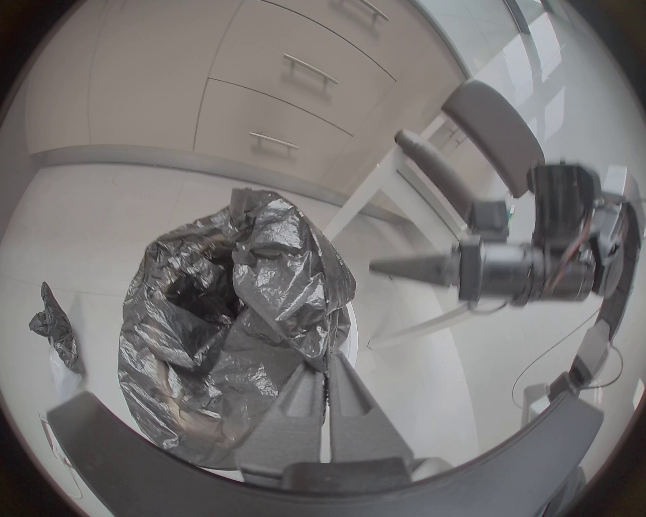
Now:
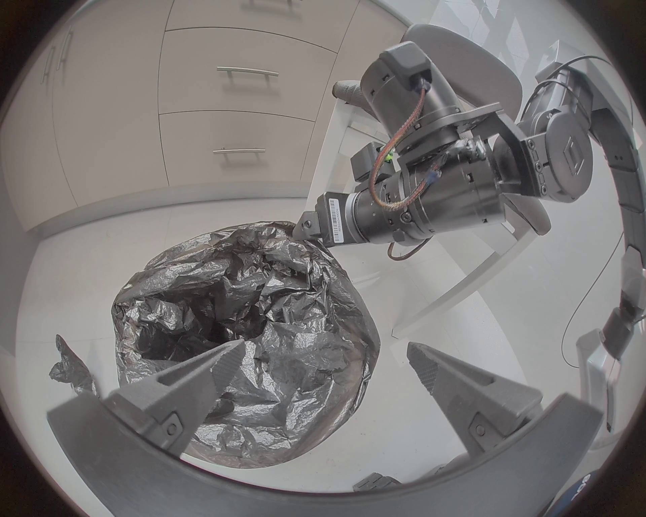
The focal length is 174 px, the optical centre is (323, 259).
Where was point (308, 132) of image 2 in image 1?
[343, 143]
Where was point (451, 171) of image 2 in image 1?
moved
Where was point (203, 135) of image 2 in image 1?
[244, 114]
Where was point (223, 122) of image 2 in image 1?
[269, 108]
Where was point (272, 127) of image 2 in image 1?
[312, 128]
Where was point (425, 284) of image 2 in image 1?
[405, 309]
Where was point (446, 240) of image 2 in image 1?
hidden
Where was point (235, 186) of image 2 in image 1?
[256, 171]
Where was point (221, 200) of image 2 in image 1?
[238, 179]
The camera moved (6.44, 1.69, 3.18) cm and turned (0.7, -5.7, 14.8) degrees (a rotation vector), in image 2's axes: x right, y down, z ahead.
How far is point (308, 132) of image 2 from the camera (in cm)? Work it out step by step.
Same point in image 1: (343, 143)
Lens distortion: too large to triangulate
Depth by eye ~ 48.9 cm
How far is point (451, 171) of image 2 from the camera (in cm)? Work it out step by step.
Same point in image 1: it moved, so can't triangulate
Depth by eye ~ 7.8 cm
